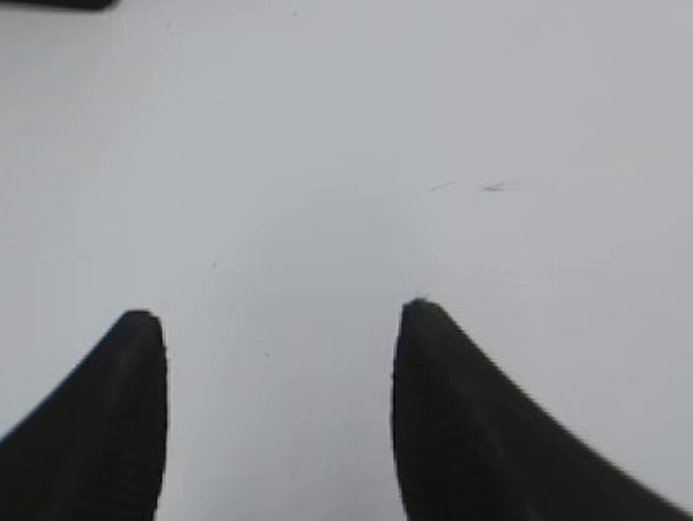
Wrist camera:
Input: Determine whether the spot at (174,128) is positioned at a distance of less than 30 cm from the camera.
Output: No.
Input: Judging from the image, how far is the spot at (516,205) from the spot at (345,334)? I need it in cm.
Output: 11.1
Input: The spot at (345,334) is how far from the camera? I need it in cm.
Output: 35.3
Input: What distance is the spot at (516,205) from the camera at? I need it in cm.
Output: 40.1
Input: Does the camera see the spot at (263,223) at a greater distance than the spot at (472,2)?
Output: No.
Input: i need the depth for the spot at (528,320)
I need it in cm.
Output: 37.0
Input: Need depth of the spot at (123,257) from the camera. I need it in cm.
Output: 35.6
